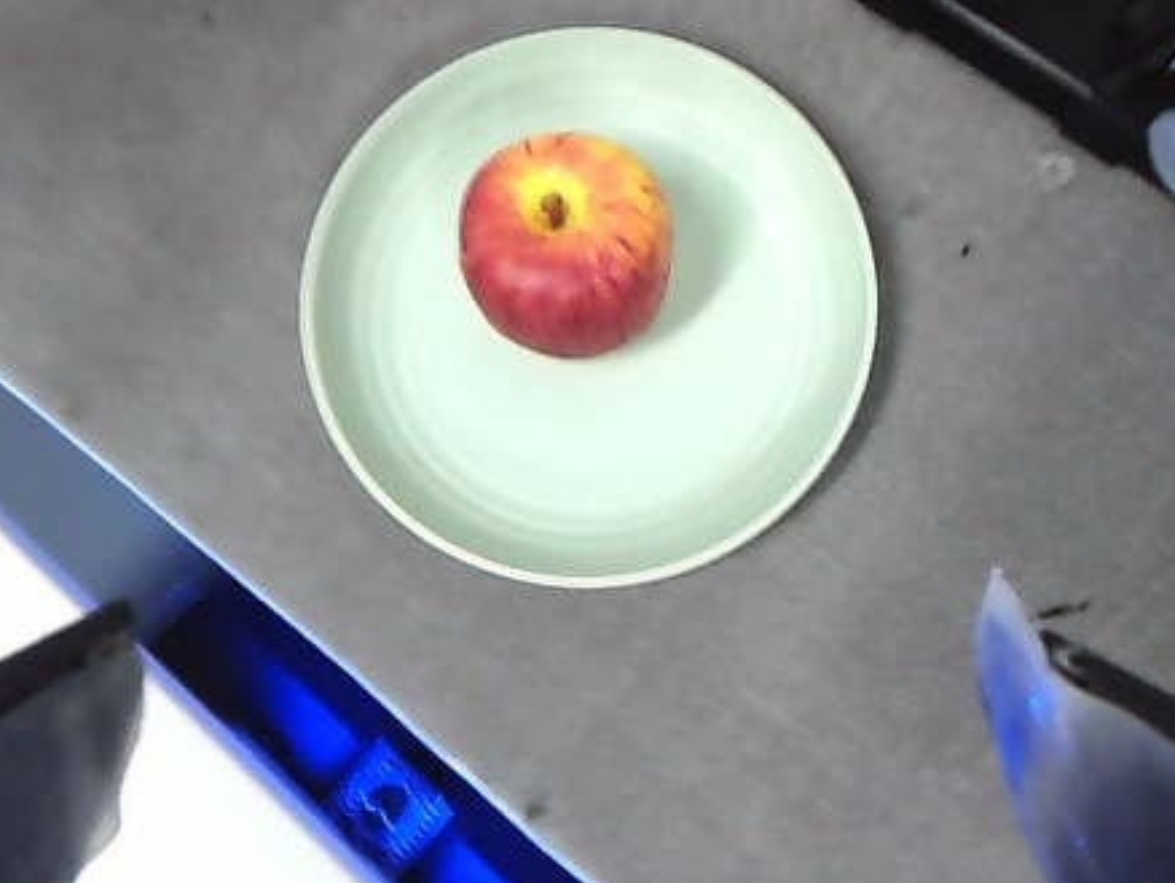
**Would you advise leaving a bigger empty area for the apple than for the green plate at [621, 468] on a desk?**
No

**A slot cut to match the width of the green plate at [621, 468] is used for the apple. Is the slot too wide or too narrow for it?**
Too wide

